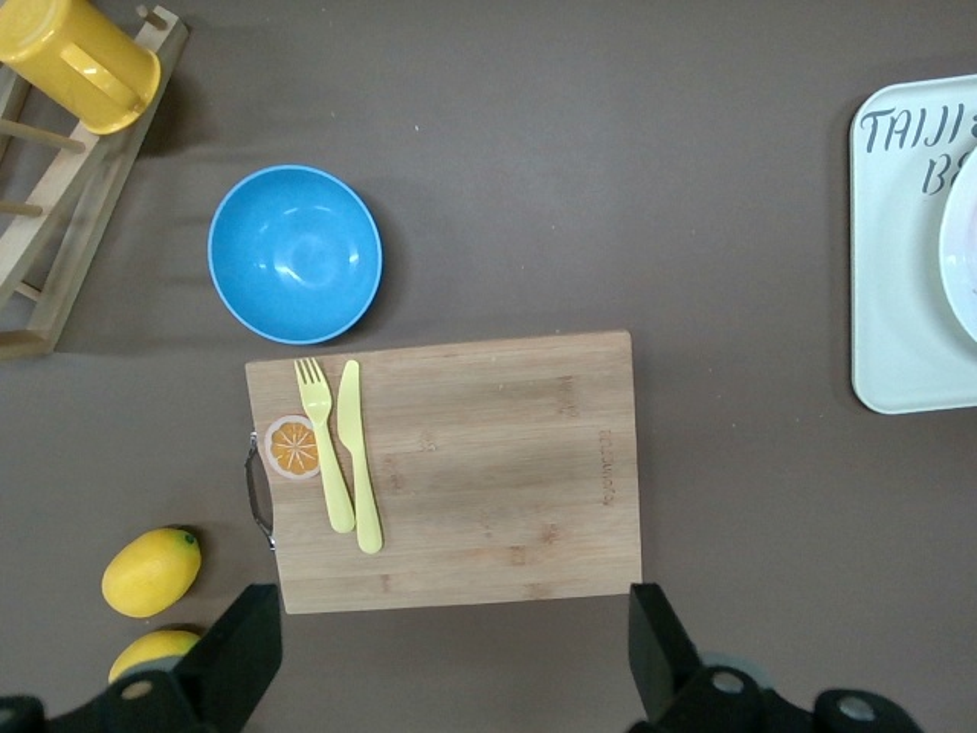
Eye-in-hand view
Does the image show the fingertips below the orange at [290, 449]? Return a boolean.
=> true
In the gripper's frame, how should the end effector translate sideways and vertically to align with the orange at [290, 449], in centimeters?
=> left: 16.6 cm and down: 3.5 cm
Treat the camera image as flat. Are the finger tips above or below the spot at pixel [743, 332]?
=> below
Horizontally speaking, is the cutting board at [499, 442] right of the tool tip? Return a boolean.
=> true
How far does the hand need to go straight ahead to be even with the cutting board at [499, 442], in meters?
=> approx. 0.345 m
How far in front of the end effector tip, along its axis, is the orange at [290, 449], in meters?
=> approx. 0.347 m
